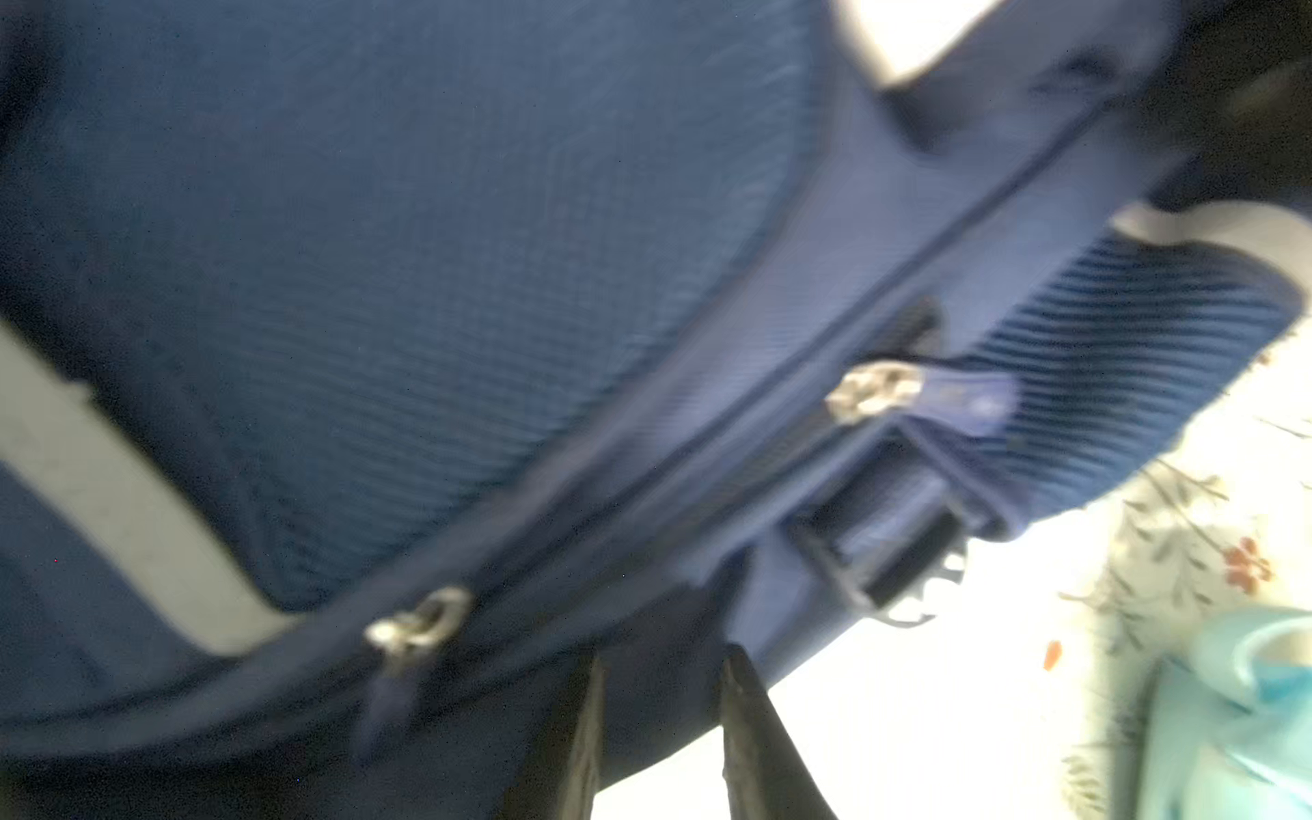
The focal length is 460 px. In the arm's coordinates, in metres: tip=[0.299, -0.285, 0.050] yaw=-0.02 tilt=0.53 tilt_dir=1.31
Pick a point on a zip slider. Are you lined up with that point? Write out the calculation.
Zip slider: pixel (963, 400)
Spot straight below the gripper: (653, 676)
Gap right in the image: about 0.057 m
Gap up in the image: about 0.052 m
Image right, in the arm's axes = (cos(yaw), sin(yaw)) = (cos(-0.02), sin(-0.02)) = (1.000, -0.020)
Image up, in the arm's axes = (-sin(yaw), cos(yaw)) = (0.020, 1.000)
Move = gap right * image right + gap up * image up = 0.057 * (1.000, -0.020) + 0.052 * (0.020, 1.000) = (0.058, 0.051) m
New position = tip + move = (0.299, -0.285) + (0.058, 0.051) = (0.357, -0.234) m
Length of the move = sqrt(0.058^2 + 0.051^2) = 0.077 m
Lined up (within 0.02 m)? 0.077 >= 0.02, so no
